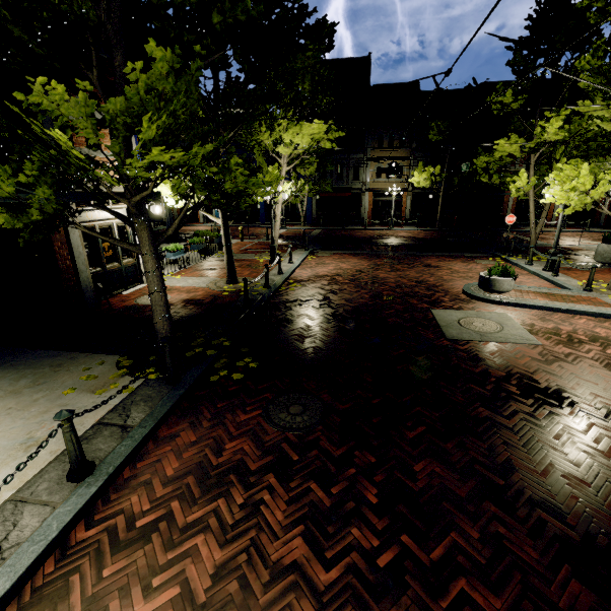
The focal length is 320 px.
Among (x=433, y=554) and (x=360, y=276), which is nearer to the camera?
(x=433, y=554)

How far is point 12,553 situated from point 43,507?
1.53 feet

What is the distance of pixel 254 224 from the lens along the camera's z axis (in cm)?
3253

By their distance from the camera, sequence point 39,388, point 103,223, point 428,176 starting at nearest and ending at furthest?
1. point 39,388
2. point 103,223
3. point 428,176

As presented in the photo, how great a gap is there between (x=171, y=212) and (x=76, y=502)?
13.2m

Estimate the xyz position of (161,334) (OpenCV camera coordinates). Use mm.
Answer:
(-2834, 559, 6473)

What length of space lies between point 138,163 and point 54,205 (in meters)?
2.08

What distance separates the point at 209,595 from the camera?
2888 millimetres

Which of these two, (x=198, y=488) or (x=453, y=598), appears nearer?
(x=453, y=598)

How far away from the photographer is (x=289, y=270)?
13.7 meters

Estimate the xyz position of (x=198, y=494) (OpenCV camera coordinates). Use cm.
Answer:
(-124, 218, 382)

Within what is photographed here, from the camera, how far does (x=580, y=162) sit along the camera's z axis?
35.3ft

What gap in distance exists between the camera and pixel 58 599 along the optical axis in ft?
9.48

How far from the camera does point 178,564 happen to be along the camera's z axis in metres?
3.12

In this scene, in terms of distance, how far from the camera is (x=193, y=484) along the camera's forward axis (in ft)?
13.0

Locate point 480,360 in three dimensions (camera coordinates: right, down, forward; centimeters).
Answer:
(360, 112, 664)

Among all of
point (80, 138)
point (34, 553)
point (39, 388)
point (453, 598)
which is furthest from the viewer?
point (80, 138)

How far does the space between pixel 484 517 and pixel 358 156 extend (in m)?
32.2

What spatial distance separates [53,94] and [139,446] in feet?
14.6

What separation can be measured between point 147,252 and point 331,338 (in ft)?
14.1

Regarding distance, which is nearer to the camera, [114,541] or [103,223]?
[114,541]

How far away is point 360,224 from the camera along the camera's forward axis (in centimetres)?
3166

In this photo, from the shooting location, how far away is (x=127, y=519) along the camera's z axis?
3562mm
